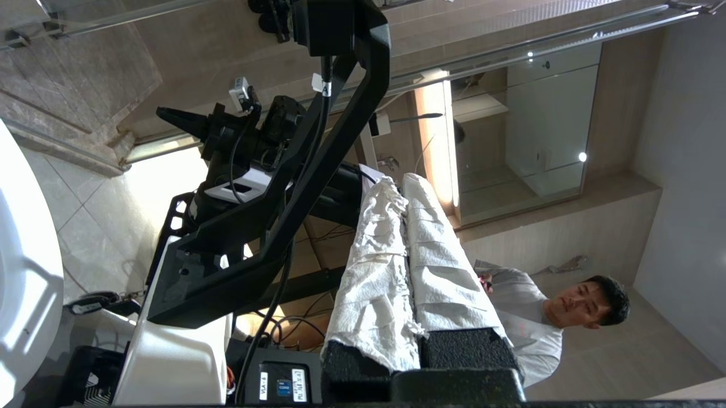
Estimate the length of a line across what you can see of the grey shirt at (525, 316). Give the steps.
Physical size ≈ 41.5 cm
Edge pixels: (505, 268), (550, 374)
Apparent size = √((550 − 505)² + (374 − 268)²) = 115 px
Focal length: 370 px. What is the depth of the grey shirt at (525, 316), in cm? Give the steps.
Depth = focal length × physical size / apparent size = 370 × 41.5 / 115 = 133.5 cm
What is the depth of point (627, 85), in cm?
171.1
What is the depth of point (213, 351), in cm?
33.3
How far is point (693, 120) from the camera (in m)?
1.602
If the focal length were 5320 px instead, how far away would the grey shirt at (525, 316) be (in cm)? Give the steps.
Depth = focal length × physical size / apparent size = 5320 × 41.5 / 115 = 1919.8 cm
